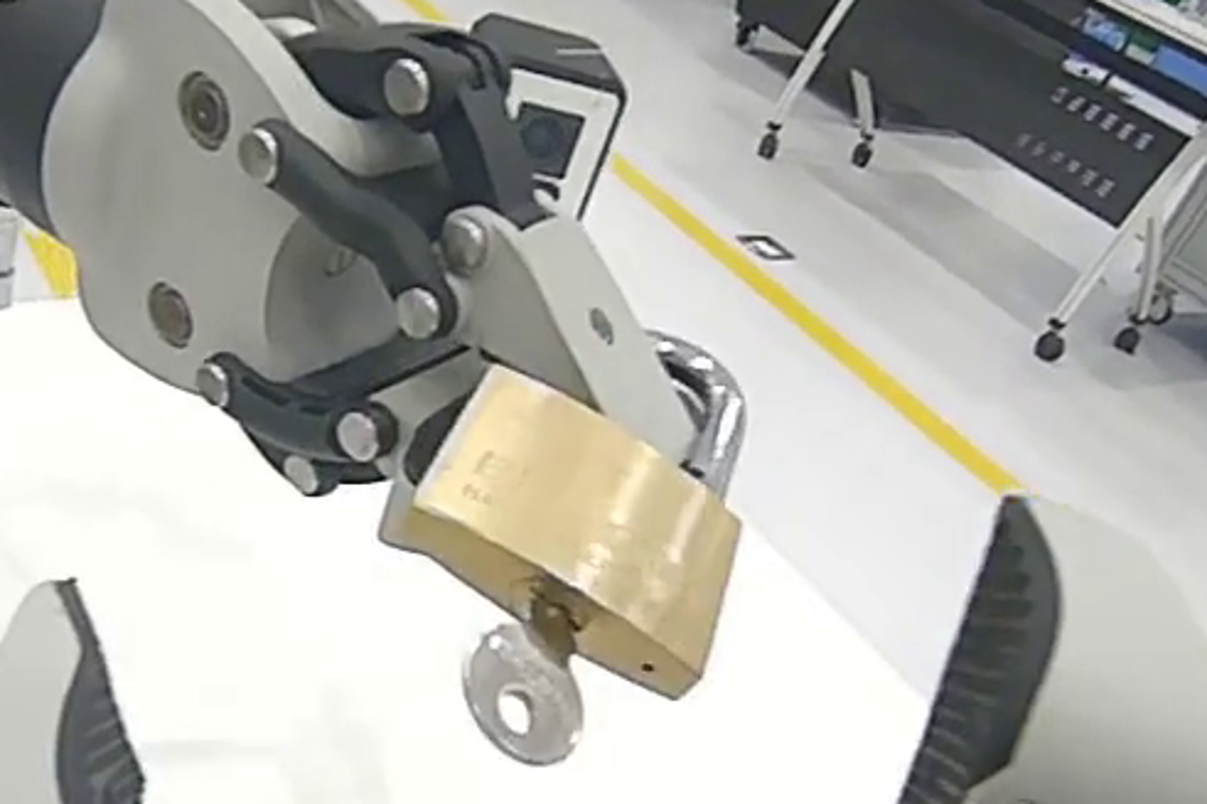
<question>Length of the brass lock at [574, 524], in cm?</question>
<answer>5 centimetres</answer>
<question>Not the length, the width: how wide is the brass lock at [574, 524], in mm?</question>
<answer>30 millimetres</answer>
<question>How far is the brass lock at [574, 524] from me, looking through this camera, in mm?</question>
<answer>159 millimetres</answer>
